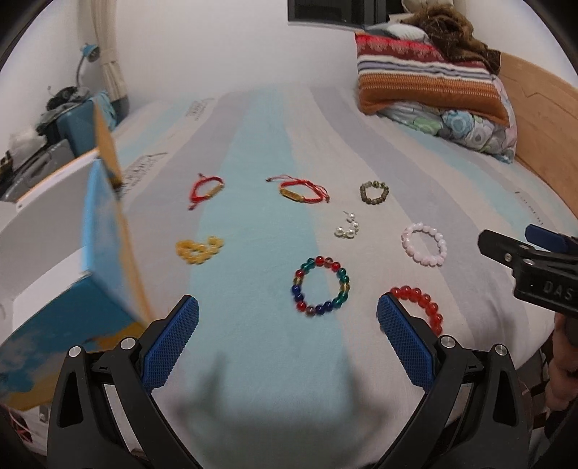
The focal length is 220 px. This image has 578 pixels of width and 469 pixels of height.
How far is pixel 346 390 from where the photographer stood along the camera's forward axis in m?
0.144

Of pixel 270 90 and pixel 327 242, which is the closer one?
pixel 327 242

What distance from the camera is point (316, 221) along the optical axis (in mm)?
286

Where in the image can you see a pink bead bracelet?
(425, 244)

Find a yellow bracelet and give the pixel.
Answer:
[198, 249]

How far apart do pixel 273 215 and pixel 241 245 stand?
0.065 m

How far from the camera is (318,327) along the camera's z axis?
18.7cm

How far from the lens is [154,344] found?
6.5cm

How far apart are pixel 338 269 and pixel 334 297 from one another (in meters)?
0.033

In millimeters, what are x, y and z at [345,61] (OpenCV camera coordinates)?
(317, -967, 903)

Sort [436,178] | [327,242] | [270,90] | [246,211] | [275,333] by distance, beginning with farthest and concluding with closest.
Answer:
[270,90]
[436,178]
[246,211]
[327,242]
[275,333]

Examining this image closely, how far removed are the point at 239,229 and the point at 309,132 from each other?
1.480 feet

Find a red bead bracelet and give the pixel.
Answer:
(423, 303)

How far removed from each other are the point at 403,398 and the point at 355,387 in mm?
46

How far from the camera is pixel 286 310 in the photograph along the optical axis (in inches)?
7.87

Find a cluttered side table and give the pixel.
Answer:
(43, 137)

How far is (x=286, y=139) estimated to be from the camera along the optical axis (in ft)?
1.800

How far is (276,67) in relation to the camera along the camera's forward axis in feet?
2.999

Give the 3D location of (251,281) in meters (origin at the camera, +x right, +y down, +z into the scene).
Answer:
(-0.037, 0.045, 0.223)

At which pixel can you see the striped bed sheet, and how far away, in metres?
[267,144], 0.524 metres

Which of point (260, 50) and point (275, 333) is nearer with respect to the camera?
point (275, 333)

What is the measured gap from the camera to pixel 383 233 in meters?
0.266

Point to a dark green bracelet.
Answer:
(374, 191)
